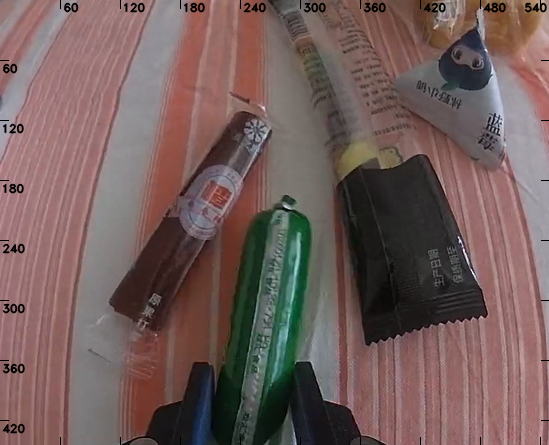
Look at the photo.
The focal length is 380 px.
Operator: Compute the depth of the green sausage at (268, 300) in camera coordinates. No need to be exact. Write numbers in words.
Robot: one hundred fourteen millimetres
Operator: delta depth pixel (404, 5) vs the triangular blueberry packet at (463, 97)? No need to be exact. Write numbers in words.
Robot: twenty-seven millimetres
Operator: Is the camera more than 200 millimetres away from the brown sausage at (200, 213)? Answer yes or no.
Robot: no
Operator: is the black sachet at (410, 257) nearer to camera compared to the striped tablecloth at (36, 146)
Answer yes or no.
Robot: yes
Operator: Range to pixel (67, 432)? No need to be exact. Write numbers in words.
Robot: one hundred twenty millimetres
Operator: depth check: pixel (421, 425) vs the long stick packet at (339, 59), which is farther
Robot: the long stick packet at (339, 59)
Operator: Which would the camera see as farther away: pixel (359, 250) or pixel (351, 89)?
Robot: pixel (351, 89)
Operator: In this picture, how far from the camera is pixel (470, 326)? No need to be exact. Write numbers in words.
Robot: one hundred twenty-four millimetres
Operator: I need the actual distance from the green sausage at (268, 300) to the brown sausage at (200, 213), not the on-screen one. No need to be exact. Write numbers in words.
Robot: forty-three millimetres
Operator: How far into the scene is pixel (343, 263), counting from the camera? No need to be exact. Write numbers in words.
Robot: one hundred thirty-nine millimetres
